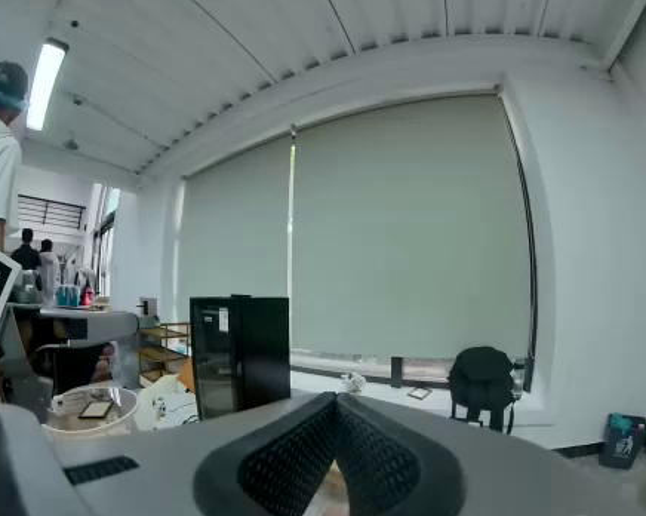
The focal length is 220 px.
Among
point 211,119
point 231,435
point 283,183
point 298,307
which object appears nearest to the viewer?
point 231,435

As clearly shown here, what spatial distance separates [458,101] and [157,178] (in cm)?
368.8

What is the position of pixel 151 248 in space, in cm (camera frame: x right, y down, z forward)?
(-227.1, -18.4, 264.1)

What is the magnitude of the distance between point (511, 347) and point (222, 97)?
10.339 feet

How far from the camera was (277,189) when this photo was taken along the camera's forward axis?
1973mm

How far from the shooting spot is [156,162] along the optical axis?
2.772m

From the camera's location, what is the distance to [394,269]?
4.675 feet

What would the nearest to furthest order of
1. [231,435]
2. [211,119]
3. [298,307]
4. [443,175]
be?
[231,435] < [443,175] < [298,307] < [211,119]

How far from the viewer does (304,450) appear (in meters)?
0.069

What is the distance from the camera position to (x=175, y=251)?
266.8 cm

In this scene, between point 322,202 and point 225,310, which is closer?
point 225,310

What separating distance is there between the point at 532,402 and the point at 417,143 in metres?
1.846

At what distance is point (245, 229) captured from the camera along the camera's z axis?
6.850ft

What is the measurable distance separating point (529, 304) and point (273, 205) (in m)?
2.066

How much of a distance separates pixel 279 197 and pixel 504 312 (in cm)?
190.8

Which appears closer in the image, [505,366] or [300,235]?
[505,366]

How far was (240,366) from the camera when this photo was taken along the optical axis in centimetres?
89.5

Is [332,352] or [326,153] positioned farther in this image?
[326,153]

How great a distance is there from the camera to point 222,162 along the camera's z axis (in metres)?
2.420

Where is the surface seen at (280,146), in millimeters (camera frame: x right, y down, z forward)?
(-403, -1058, 2042)

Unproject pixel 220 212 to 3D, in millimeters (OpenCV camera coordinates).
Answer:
(-1088, -493, 2299)

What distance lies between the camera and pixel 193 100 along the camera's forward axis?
6.182 feet

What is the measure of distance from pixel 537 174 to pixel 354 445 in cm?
162.8
